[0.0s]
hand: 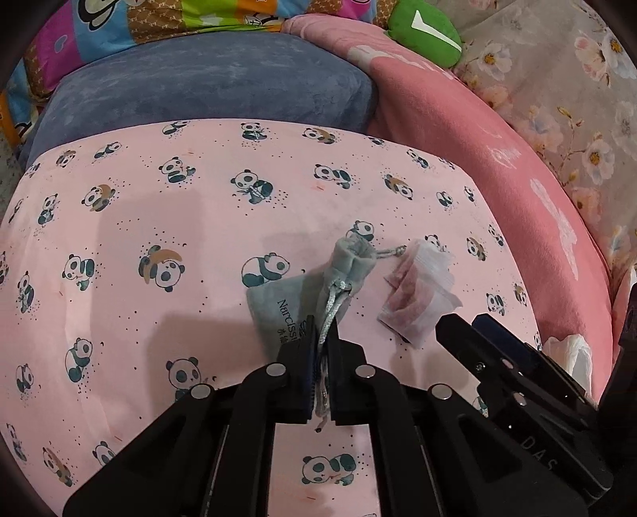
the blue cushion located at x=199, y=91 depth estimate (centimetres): 25.2
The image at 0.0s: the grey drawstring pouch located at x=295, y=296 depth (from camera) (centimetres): 14.9
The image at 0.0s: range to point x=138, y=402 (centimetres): 9.1
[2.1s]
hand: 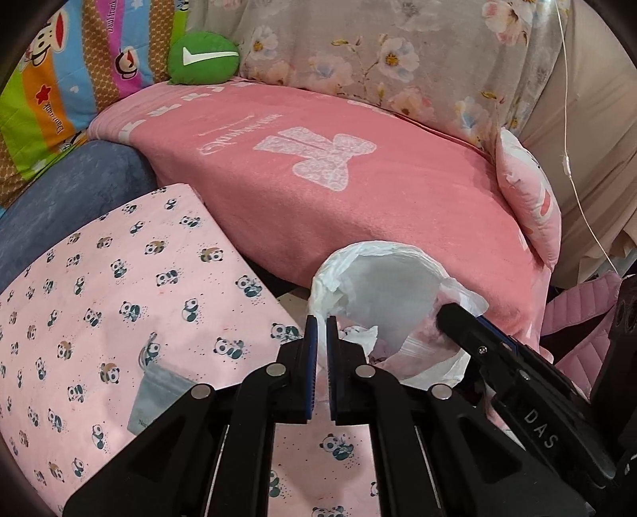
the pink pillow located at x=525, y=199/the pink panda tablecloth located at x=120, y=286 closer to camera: pink panda tablecloth
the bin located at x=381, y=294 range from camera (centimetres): 45.8
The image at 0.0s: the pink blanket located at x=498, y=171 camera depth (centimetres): 32.4
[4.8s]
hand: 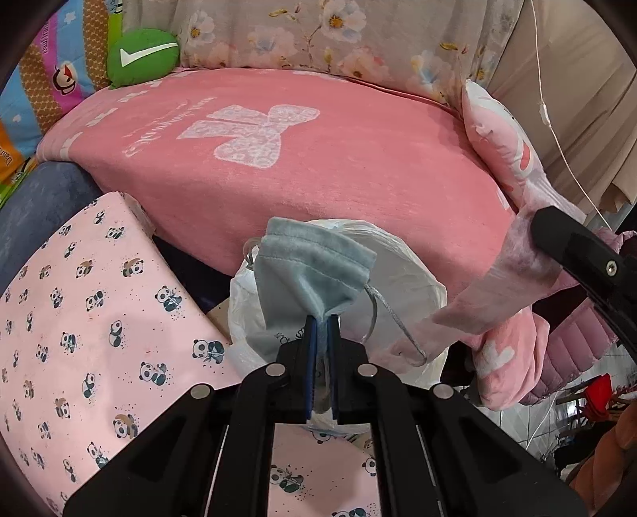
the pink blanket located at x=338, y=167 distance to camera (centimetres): 35.7
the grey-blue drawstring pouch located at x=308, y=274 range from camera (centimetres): 13.2
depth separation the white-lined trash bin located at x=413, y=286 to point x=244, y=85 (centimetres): 21.9
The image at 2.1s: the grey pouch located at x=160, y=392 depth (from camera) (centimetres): 19.5
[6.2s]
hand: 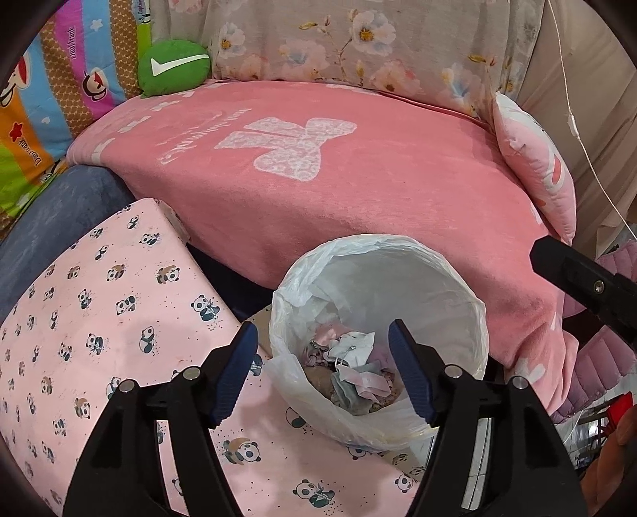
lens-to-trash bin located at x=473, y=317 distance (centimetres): 25.8
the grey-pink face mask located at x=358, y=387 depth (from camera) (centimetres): 33.1
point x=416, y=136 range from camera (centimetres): 48.2
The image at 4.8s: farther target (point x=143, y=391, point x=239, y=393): point x=143, y=391
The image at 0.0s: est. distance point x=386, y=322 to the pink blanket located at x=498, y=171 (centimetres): 36.2
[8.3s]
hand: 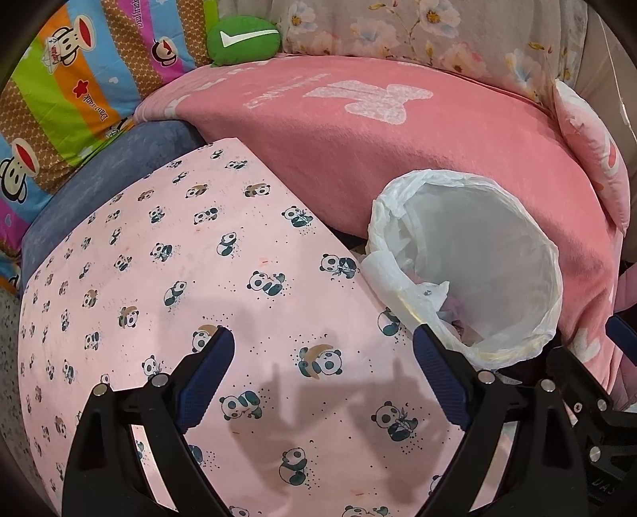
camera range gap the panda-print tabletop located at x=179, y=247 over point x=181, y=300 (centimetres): 4.0
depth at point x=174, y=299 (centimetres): 21.5
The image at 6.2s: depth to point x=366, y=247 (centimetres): 29.6
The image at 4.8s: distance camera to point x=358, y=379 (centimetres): 7.4
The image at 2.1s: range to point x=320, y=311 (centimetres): 28.3
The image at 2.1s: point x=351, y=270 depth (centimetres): 37.8
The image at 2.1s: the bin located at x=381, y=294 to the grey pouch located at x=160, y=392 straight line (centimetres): 39.9
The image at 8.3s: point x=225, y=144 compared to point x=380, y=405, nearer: point x=380, y=405
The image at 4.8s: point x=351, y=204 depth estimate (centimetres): 31.5
